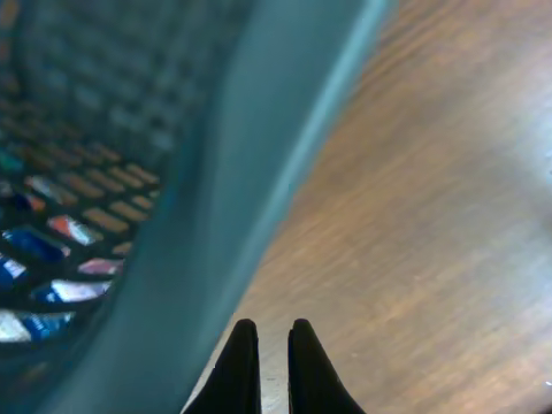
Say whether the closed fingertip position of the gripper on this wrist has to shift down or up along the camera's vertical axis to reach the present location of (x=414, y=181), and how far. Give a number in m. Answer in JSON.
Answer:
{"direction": "up", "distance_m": 0.056}

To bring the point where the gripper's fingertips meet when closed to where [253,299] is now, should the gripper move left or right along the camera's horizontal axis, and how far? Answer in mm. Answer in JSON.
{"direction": "left", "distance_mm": 23}

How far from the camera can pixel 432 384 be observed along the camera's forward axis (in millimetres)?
322

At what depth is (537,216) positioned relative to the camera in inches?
11.76

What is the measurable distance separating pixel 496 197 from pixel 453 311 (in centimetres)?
10.3

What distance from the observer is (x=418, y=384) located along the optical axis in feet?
1.06

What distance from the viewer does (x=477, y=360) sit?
0.32 metres

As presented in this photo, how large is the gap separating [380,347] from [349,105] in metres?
0.21

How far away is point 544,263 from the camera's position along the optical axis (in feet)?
0.99

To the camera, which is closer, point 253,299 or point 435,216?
point 435,216

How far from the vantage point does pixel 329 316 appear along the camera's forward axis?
330mm

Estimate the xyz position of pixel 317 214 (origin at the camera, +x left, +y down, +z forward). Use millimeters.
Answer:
(-37, 6, 324)

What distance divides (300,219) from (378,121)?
10.6 cm

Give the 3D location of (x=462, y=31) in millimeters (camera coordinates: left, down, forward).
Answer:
(-152, -143, 296)

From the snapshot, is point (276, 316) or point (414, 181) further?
point (276, 316)

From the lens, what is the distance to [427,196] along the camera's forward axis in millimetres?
310

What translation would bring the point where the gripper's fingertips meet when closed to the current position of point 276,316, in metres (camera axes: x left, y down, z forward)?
(0.002, 0.065, 0.242)

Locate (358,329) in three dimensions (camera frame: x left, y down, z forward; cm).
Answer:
(-7.3, 10.8, 32.7)

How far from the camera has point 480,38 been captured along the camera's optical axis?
295 mm

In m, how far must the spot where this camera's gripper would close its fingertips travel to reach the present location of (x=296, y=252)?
0.23

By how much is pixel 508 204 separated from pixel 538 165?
39mm

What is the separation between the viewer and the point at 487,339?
31.2 centimetres

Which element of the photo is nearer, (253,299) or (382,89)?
(382,89)

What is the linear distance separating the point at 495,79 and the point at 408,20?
0.09 metres

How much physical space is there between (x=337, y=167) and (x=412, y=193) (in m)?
0.07
